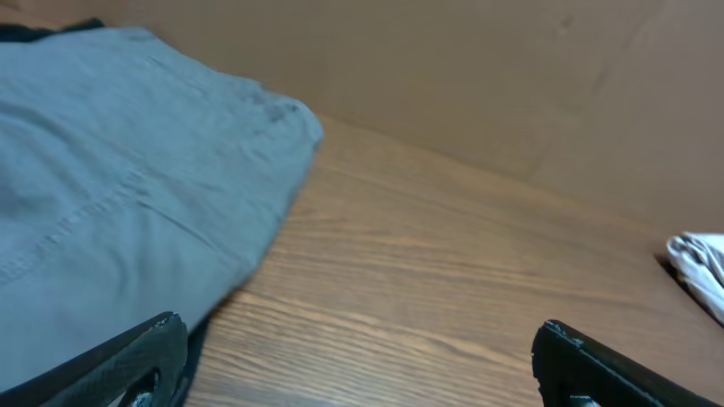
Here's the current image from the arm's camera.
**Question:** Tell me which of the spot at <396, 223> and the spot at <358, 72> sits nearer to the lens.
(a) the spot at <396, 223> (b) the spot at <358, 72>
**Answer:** a

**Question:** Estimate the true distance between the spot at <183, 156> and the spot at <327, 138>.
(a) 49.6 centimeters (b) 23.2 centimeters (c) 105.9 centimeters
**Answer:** b

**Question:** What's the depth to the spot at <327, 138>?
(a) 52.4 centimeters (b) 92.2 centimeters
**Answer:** a

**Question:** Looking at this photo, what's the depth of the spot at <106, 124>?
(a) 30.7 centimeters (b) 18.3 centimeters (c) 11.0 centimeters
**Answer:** a

